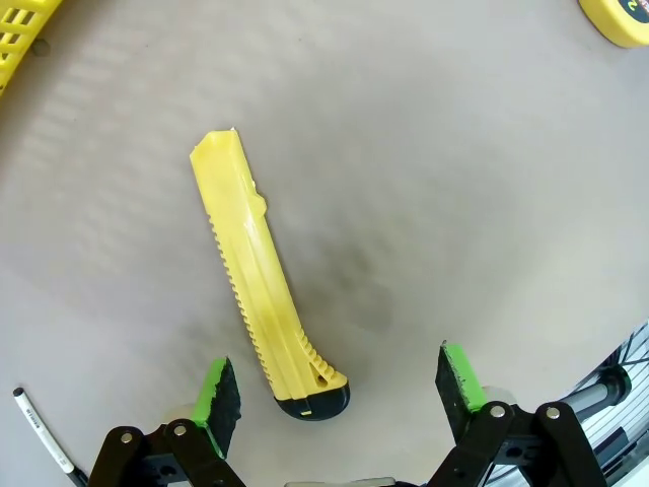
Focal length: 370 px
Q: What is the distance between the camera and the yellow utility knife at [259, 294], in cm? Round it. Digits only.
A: 15
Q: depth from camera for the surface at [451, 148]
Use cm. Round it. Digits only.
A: 15
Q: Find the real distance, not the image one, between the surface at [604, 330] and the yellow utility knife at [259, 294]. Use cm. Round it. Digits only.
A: 21
